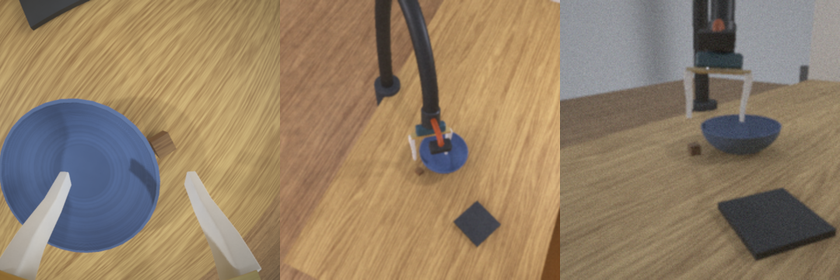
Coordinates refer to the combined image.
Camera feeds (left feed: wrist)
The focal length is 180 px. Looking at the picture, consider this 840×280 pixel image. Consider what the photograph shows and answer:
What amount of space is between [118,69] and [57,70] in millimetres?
62

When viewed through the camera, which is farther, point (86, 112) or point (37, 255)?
point (86, 112)

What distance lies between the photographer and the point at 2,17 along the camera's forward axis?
0.14 meters

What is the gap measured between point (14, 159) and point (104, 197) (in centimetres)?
10.1

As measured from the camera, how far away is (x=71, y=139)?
0.559 ft

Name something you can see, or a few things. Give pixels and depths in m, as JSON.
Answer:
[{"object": "cube", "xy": [162, 144], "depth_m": 0.170}, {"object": "bowl", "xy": [94, 167], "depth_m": 0.179}]

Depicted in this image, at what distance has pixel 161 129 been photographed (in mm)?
187

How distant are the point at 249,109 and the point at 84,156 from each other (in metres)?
0.20

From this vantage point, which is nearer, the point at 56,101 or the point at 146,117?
the point at 56,101

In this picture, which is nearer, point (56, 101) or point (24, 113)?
point (56, 101)

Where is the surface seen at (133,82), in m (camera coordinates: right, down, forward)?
(-0.006, -0.058, 0.175)

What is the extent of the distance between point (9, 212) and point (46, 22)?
0.776 ft

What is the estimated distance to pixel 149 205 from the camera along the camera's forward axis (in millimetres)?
153

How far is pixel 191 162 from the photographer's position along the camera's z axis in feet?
0.65

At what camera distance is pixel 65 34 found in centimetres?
15.7

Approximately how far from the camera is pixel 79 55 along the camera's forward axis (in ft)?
0.53

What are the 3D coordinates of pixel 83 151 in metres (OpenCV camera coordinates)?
(-0.057, 0.011, 0.175)

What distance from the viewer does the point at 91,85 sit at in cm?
17.0
